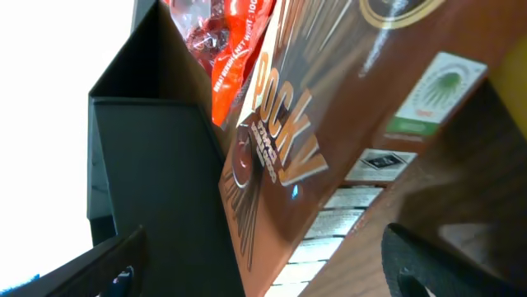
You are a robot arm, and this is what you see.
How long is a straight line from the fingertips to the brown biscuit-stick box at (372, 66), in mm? approx. 68 mm
